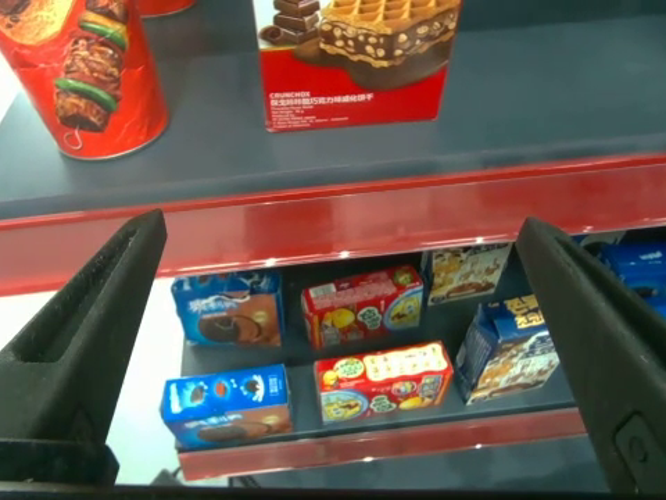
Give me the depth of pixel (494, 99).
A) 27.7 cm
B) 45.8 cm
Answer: A)
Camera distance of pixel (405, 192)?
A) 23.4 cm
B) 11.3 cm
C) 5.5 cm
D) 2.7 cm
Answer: A)
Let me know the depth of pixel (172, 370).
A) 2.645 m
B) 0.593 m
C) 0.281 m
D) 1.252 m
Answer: B)
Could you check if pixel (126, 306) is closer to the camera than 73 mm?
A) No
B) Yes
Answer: A)
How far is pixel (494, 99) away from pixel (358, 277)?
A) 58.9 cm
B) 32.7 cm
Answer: B)
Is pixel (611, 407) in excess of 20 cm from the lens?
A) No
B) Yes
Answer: A)
